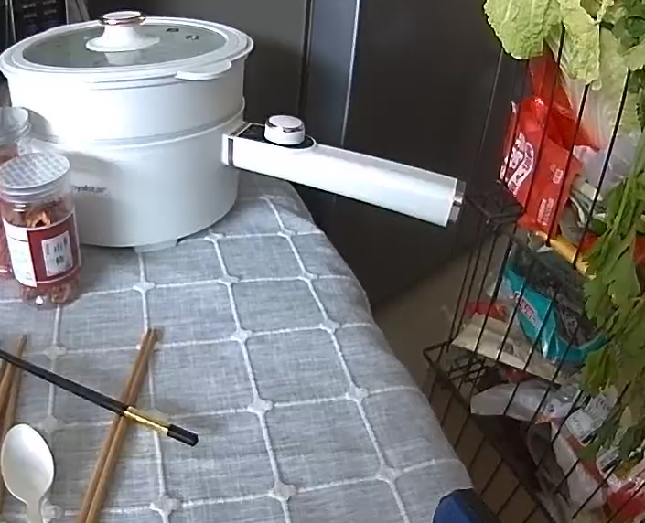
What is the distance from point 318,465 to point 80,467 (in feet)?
0.500

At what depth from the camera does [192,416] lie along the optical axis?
1.180 ft

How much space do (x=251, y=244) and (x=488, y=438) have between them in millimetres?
298

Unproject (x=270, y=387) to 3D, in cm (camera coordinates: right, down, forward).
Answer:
(-3.6, 8.9, 39.3)

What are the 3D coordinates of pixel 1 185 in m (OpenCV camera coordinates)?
(-0.228, -0.062, 0.359)

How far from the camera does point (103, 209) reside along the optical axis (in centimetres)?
45.6

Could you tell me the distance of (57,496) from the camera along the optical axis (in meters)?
0.290

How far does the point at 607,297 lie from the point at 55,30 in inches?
21.66

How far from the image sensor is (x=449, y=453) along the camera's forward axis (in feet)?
1.193

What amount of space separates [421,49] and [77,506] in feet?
2.127

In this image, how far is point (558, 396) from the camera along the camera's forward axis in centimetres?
43.8

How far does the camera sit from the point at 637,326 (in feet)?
0.906

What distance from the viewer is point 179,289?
46.5cm

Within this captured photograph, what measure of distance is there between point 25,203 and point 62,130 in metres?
0.077

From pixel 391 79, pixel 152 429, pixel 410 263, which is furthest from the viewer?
pixel 410 263

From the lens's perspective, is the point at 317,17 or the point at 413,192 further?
the point at 317,17

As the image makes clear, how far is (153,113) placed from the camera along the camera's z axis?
42.1 cm

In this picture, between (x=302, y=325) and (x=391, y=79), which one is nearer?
(x=302, y=325)

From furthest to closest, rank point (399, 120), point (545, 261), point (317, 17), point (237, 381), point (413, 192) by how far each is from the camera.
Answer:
point (399, 120), point (317, 17), point (413, 192), point (545, 261), point (237, 381)

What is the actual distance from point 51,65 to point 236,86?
161mm

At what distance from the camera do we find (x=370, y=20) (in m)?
0.590

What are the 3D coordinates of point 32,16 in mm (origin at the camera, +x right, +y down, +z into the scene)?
(-337, -317, 585)
